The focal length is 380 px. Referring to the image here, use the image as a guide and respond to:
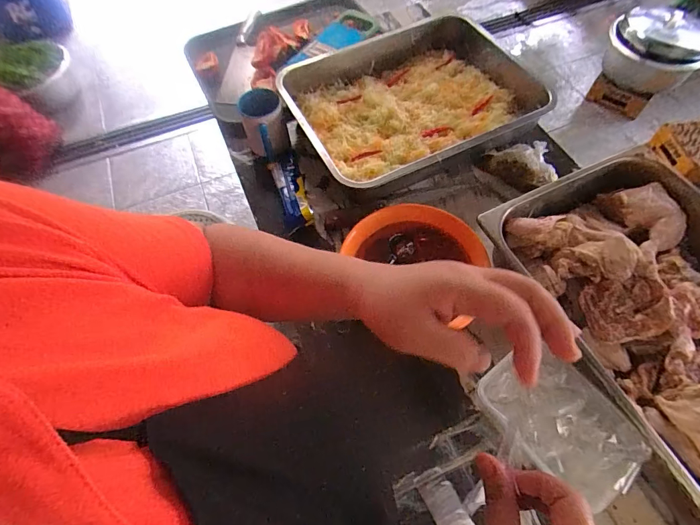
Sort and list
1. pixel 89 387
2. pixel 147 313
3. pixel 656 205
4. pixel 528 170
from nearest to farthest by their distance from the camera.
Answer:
1. pixel 89 387
2. pixel 147 313
3. pixel 656 205
4. pixel 528 170

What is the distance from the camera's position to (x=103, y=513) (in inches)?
5.35

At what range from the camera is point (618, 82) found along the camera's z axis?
6.420 feet

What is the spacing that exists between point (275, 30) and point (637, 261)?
0.91 m

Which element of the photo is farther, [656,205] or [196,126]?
[196,126]

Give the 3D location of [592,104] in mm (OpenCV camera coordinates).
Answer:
(1312, -855, 2054)

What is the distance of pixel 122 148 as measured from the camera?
6.912 ft

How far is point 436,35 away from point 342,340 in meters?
0.68

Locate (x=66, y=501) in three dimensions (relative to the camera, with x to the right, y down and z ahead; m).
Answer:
(-0.098, 0.083, 0.132)

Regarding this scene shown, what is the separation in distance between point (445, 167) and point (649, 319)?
397 millimetres

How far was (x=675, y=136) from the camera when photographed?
1.80m

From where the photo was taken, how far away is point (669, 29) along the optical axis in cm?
181.9

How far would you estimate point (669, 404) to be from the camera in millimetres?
446

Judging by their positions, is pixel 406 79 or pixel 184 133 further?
pixel 184 133

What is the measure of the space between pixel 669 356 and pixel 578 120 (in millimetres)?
1961

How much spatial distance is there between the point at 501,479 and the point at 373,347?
0.998 feet

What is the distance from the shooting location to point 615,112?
2.03 m

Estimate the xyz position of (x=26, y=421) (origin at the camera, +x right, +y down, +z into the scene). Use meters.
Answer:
(-0.110, 0.054, 0.130)

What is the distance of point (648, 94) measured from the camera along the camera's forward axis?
6.429 feet

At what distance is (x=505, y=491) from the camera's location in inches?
10.03

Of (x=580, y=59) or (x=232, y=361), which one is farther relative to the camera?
(x=580, y=59)

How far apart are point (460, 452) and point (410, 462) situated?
0.223 ft

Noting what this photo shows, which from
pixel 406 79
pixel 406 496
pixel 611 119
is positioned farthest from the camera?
pixel 611 119
